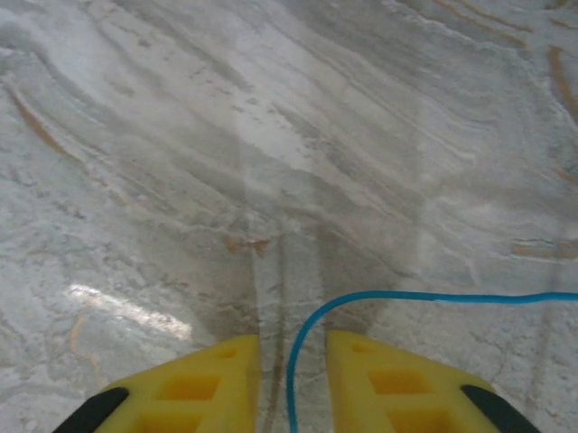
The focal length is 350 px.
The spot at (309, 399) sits 3.8 inches from the camera.
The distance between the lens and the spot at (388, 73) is 3.4 inches.
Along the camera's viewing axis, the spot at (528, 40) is 3.4 inches out.
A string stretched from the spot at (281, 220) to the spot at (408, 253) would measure 1.3 inches.
